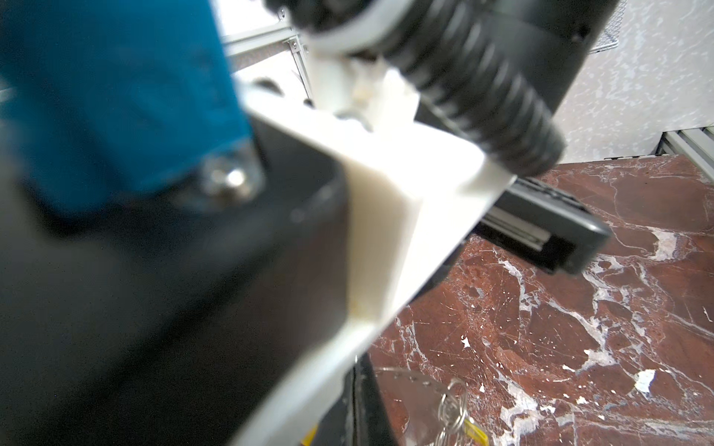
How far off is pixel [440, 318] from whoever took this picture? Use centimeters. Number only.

35.1

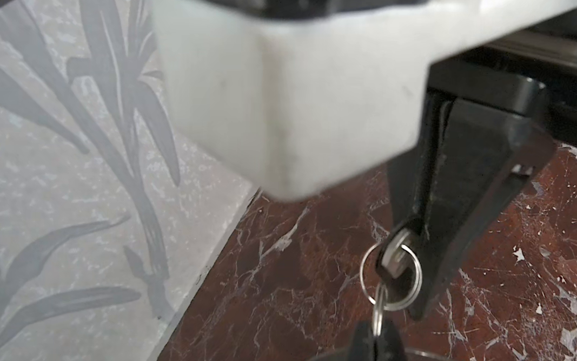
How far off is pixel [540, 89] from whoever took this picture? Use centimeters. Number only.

7.8

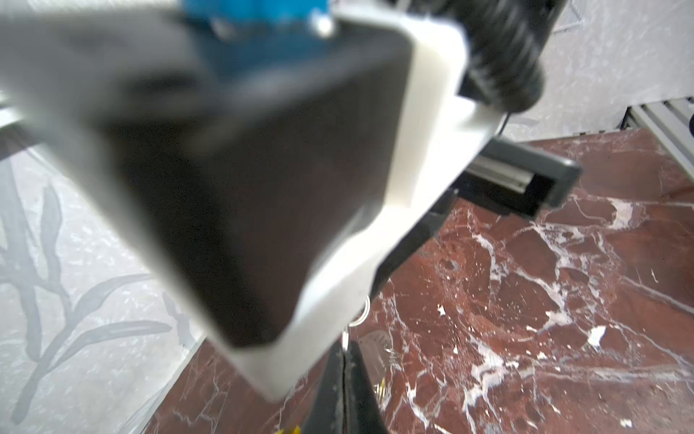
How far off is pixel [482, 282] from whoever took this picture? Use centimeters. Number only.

34.7

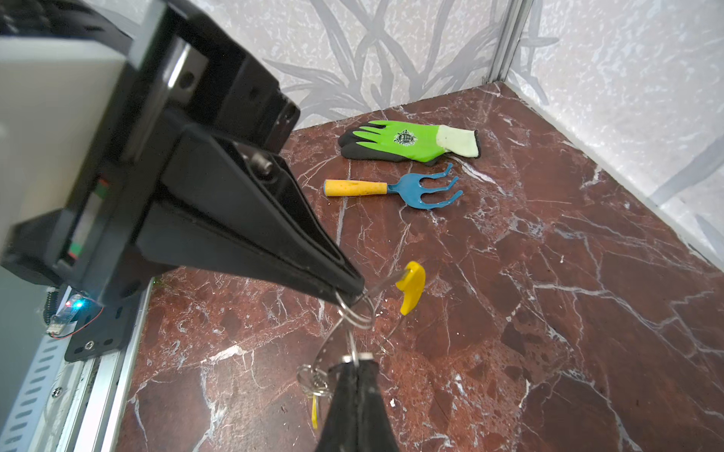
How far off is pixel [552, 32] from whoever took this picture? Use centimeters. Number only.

49.1

